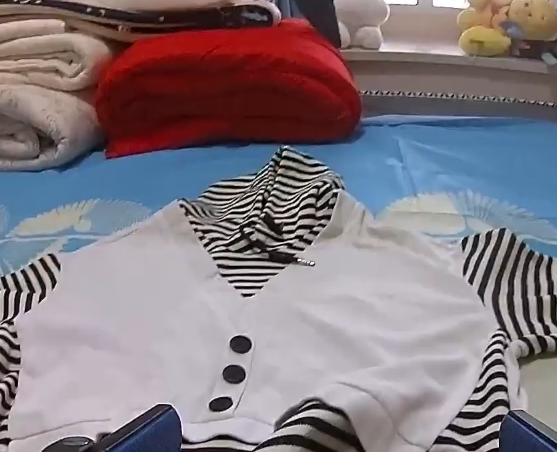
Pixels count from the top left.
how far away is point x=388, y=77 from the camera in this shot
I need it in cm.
Roughly 143.1 centimeters from the viewpoint.

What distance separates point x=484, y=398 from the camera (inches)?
Somewhere near 13.6 inches.

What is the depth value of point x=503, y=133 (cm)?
Its depth is about 106.3 centimeters.

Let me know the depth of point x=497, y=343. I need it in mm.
Point x=497, y=343 sits about 391 millimeters away.

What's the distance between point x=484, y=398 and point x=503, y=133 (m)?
That's roughly 0.877 meters.

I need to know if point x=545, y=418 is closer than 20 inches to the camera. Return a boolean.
True

